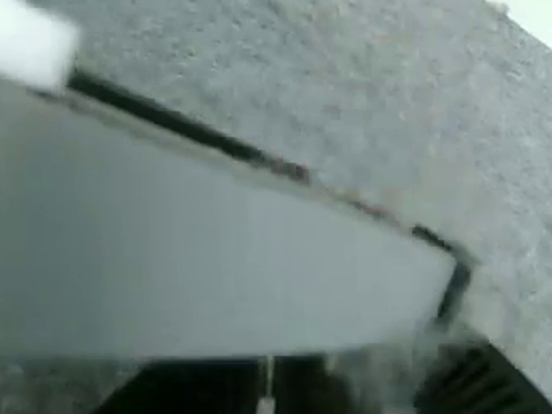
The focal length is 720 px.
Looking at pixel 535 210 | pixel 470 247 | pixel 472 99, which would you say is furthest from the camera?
pixel 472 99

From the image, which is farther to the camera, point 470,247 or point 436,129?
point 436,129

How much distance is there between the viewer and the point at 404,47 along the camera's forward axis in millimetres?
403

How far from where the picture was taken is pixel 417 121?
35.4 centimetres

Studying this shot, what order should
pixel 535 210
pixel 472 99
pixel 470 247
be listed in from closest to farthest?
pixel 470 247, pixel 535 210, pixel 472 99

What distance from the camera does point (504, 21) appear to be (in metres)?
0.469

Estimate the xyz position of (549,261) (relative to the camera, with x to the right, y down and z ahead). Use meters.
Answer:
(0.121, 0.025, 0.311)

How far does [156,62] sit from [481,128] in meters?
0.167

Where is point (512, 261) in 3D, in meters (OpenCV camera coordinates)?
(0.101, 0.024, 0.302)

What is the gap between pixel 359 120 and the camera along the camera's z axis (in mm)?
341

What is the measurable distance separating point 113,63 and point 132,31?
0.028 metres

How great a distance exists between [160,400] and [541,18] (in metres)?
0.436

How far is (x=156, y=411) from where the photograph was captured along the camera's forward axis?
3.69 inches

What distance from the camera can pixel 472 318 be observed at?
0.274 metres

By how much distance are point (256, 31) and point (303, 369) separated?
0.276m

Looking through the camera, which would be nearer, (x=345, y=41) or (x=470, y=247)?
(x=470, y=247)

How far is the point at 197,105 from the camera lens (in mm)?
312

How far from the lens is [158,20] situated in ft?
1.143

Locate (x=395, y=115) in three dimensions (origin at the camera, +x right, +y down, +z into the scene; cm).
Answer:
(5.8, -4.5, 35.3)

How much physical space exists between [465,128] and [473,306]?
0.392 feet

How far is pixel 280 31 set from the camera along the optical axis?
37.4cm

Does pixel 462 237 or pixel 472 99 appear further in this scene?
pixel 472 99

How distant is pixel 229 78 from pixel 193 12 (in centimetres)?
5.2
